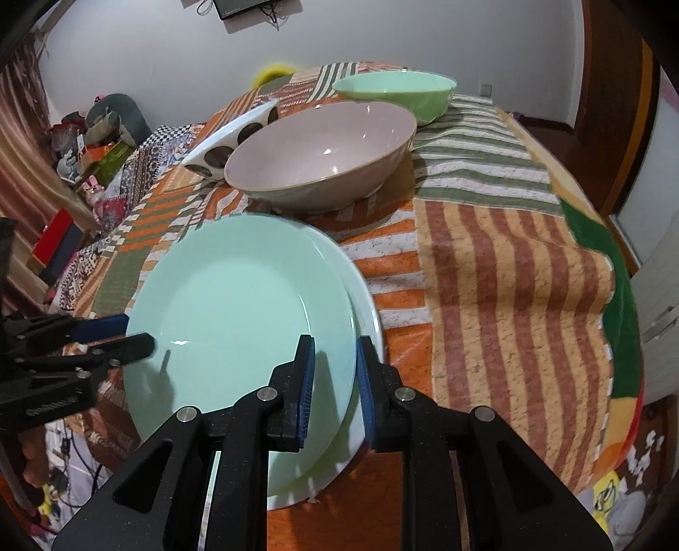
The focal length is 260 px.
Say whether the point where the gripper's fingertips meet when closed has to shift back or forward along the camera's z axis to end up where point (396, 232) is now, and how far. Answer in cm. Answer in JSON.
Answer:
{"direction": "forward", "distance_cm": 2.5}

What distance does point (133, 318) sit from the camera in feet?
0.540

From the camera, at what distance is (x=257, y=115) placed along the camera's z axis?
0.219 metres

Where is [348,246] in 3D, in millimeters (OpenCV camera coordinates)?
(10, -22, 165)

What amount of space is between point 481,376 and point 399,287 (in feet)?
0.239

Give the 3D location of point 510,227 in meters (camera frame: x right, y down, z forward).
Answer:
(0.122, -0.037, 0.146)

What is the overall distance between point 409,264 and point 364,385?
8.2cm

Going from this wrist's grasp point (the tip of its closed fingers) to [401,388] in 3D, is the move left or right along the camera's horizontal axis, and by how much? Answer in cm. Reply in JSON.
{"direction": "right", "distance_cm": 2.1}

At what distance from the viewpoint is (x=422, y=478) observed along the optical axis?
1.76 inches

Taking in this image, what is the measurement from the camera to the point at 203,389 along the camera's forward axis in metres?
0.140

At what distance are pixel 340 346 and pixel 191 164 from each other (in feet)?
0.812

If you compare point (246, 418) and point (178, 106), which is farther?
point (178, 106)

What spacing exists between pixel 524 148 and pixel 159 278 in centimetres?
36.6

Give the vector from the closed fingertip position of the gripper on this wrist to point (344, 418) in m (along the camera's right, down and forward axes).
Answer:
(0.005, 0.025, -0.022)

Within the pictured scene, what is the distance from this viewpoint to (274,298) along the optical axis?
0.153 meters

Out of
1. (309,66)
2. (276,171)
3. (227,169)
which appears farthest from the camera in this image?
(309,66)

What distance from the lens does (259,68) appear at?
1057 mm

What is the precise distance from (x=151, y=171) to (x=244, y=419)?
103.4 cm

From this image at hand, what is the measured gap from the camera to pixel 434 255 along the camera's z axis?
0.141 metres

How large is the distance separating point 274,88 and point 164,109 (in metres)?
1.185

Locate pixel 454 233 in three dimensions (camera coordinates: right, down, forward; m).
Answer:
(0.072, -0.028, 0.141)

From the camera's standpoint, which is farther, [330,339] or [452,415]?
[330,339]

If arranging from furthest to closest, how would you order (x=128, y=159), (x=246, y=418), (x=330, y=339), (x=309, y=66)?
(x=309, y=66) → (x=128, y=159) → (x=330, y=339) → (x=246, y=418)

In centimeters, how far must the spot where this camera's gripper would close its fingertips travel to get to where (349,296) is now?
3.0

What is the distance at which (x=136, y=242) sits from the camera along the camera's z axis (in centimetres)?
29.5

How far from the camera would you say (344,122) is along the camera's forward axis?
216 mm
